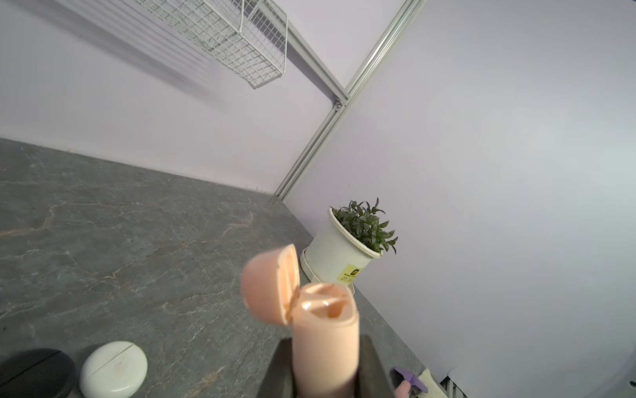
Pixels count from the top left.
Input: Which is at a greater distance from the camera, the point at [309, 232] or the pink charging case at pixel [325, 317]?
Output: point at [309, 232]
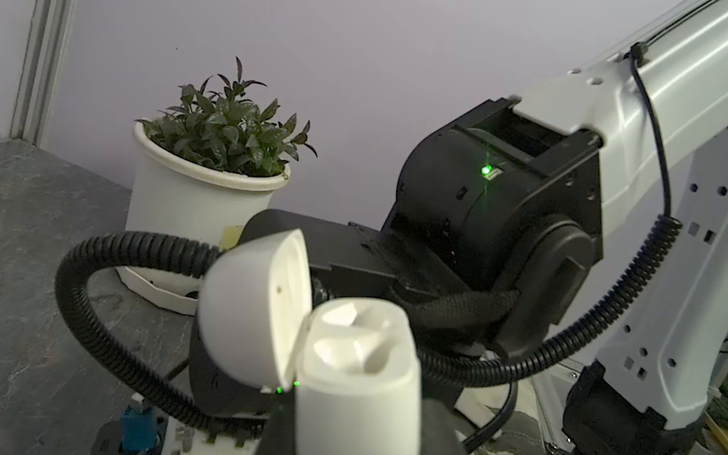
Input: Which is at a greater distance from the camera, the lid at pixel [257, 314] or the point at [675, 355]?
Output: point at [675, 355]
